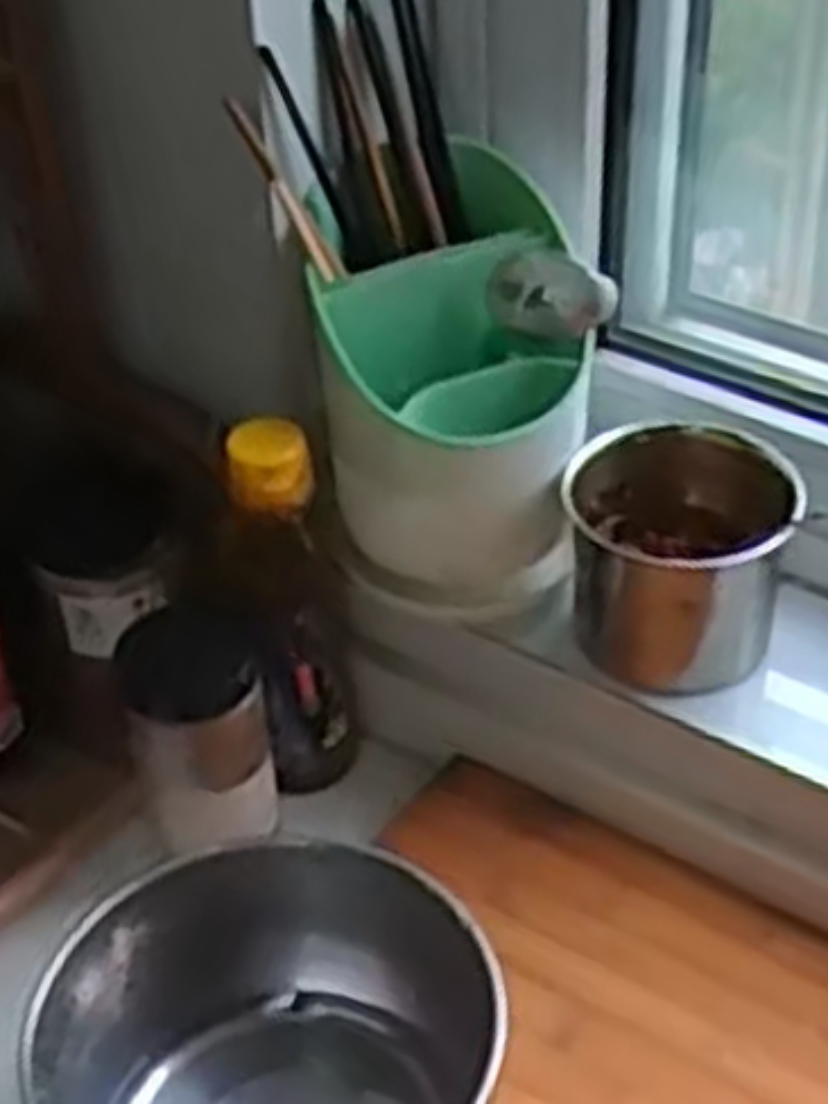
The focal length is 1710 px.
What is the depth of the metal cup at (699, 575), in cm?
71.0
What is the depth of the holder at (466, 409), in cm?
72.4
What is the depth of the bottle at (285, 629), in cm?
71.9
